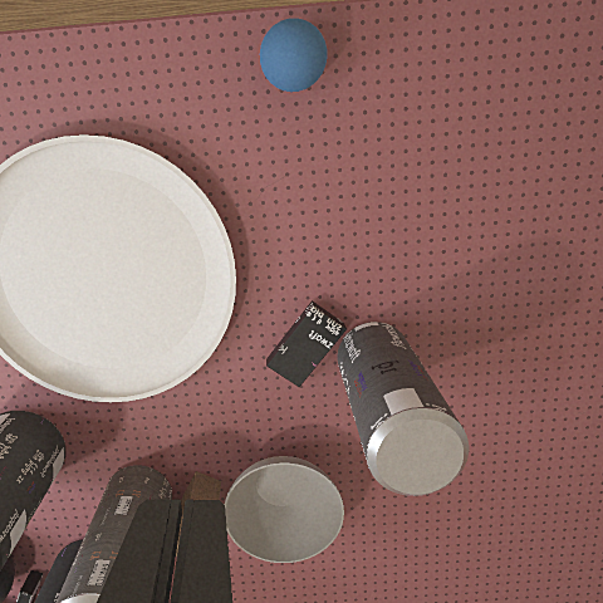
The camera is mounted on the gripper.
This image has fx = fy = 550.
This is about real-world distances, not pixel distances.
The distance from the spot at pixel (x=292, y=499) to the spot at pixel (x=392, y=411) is 20.0 centimeters.
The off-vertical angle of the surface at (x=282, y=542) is 29°.
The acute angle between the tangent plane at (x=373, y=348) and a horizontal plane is 90°.
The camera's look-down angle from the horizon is 71°.
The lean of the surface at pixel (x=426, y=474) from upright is 90°.
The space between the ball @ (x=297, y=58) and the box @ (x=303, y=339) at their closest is 14.1 centimeters.
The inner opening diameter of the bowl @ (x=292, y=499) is 8.7 centimeters.
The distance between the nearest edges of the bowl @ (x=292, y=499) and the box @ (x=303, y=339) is 5.3 centimeters.
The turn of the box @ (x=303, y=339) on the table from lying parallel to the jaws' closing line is 54°.
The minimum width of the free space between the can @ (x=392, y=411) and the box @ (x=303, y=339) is 0.6 centimeters.
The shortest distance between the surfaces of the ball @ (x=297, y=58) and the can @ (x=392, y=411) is 16.5 centimeters.
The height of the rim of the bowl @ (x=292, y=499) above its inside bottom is 3.6 centimeters.
